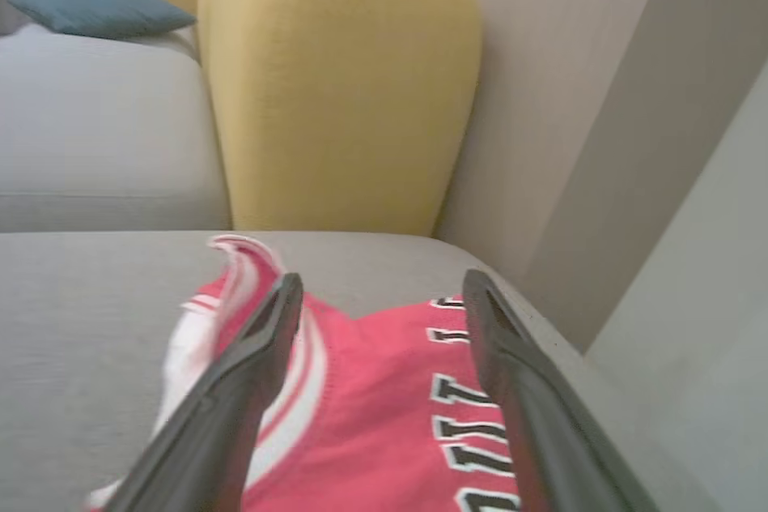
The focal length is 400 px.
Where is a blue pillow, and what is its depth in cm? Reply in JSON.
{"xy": [86, 10], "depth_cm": 122.5}
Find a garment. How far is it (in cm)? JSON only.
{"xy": [380, 436], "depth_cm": 16.8}
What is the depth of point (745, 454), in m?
0.497
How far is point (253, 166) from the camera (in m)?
0.509
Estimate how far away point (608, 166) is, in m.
0.453
